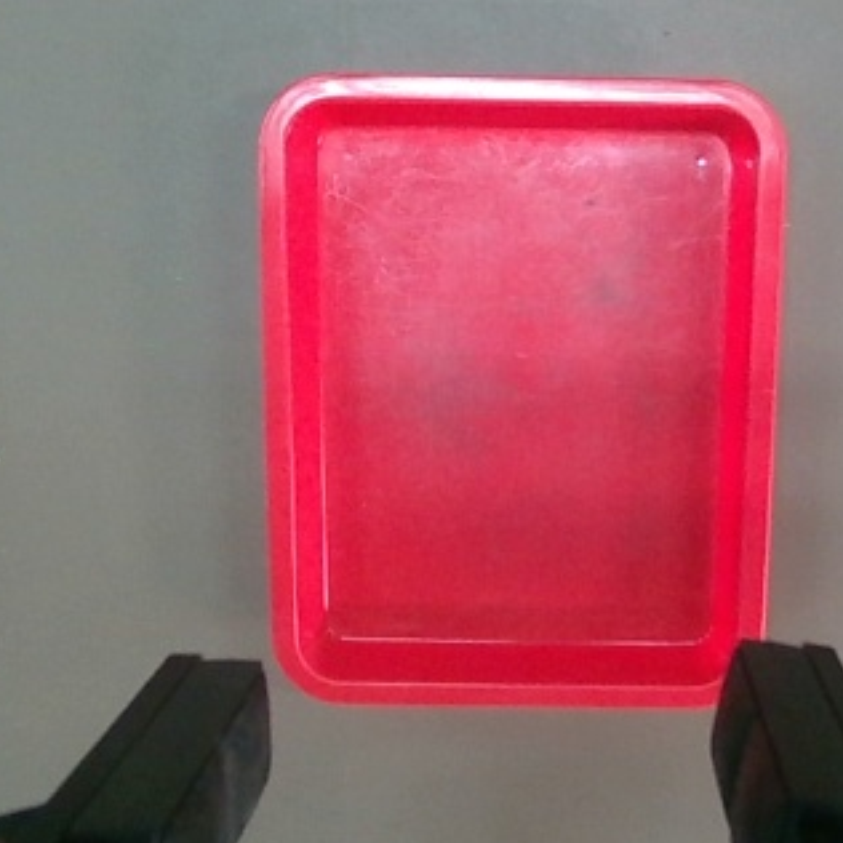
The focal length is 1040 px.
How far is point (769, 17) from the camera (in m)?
0.535
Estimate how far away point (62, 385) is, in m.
0.563
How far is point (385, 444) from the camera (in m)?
0.565
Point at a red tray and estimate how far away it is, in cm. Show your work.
Pixel: (521, 273)
Endpoints: (515, 702), (524, 80)
Apparent span = √((524 − 515)² + (702 − 80)²) = 622 px
True span ≈ 32.8 cm
Distance = focal length × true span ÷ apparent span = 1040 × 32.8 ÷ 622 = 54.8 cm
